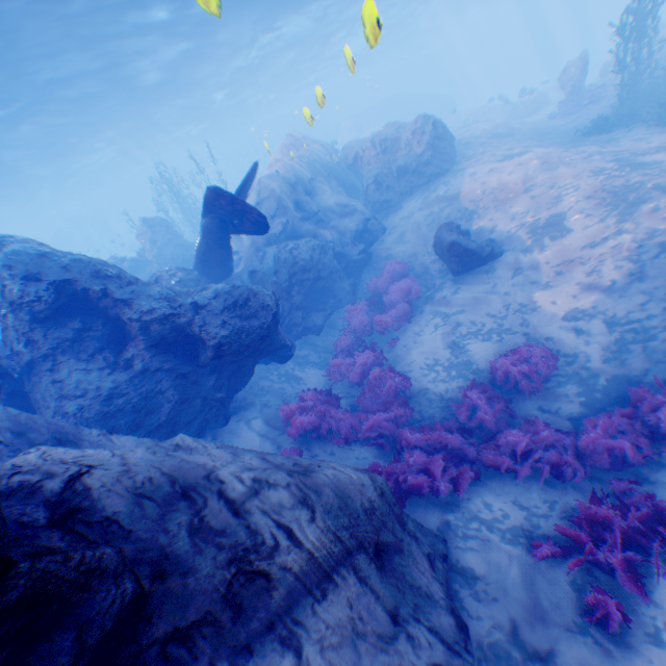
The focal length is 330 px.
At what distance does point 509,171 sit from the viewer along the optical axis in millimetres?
12305

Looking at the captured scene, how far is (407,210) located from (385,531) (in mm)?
13875

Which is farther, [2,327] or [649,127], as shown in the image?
[649,127]

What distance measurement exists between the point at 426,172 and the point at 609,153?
266 inches

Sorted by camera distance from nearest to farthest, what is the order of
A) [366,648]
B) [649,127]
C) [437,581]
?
[366,648], [437,581], [649,127]

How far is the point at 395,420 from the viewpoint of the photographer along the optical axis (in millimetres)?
7891

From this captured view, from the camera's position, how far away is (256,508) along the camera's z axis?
129 inches

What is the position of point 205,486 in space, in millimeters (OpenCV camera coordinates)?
(-1306, 1573, 3412)

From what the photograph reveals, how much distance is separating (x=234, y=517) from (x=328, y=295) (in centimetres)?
1147

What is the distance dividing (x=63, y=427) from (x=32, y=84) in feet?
75.4

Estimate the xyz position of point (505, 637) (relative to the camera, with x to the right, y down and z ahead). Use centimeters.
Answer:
(198, 349, 382)

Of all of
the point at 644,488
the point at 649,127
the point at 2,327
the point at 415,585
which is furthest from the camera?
the point at 649,127

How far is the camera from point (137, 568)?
8.39ft

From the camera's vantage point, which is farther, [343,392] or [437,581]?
[343,392]

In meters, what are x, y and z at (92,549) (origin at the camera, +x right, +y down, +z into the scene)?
(-1.70, 1.53, 2.34)

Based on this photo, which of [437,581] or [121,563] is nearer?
[121,563]

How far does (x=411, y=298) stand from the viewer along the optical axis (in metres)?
11.6

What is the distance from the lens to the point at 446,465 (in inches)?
252

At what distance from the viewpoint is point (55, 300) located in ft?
23.5

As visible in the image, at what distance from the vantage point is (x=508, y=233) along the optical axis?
10961 mm

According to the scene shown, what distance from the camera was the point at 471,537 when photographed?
5.19 metres

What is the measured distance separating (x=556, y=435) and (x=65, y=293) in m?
10.4

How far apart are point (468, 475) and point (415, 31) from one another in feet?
204
